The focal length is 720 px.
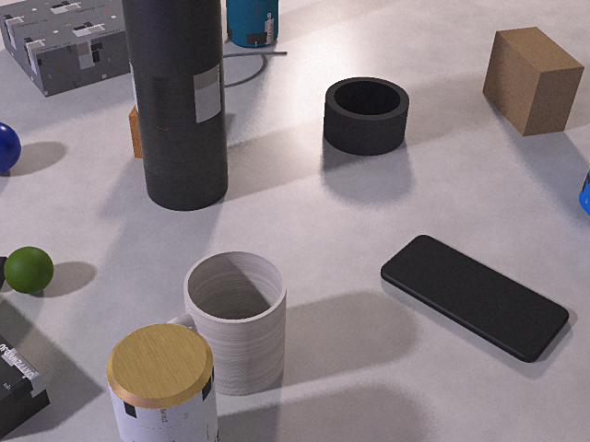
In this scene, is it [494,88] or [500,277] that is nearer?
[500,277]

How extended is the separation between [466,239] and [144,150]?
33.1 centimetres

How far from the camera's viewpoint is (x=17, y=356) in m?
0.538

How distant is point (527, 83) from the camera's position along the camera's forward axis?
829 mm

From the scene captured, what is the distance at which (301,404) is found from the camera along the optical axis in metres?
0.561

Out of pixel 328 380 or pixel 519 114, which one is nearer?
pixel 328 380

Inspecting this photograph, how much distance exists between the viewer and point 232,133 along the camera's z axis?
84.8 centimetres

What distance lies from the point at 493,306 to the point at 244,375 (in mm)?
234

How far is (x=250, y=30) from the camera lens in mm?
989

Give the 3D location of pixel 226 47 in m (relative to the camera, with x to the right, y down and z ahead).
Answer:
(-0.098, -0.247, 1.014)

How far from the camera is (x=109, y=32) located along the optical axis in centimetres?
90.8

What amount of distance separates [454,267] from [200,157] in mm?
264

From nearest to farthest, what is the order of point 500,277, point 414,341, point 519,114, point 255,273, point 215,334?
point 215,334
point 255,273
point 414,341
point 500,277
point 519,114

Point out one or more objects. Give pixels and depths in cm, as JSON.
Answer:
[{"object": "mug", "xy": [239, 296], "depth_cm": 59.8}, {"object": "ball", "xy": [29, 270], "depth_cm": 61.4}, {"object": "phone", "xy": [477, 297], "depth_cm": 64.4}]

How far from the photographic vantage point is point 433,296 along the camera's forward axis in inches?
25.34

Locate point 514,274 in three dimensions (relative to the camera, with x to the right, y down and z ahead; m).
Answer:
(0.205, 0.050, 0.679)

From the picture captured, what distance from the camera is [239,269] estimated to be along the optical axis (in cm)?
57.7

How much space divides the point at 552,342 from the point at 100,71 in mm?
637
